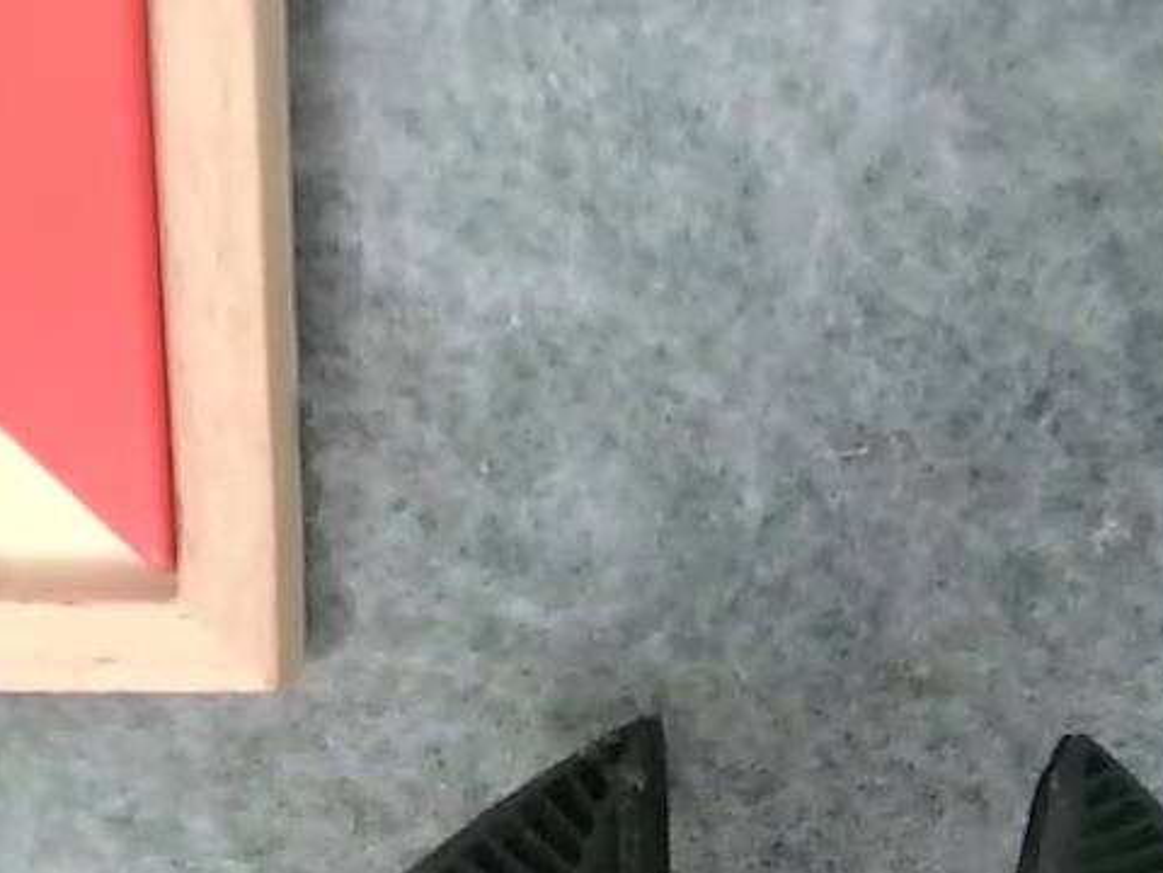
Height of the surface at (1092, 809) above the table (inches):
0.8
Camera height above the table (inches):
4.7
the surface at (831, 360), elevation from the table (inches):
0.0
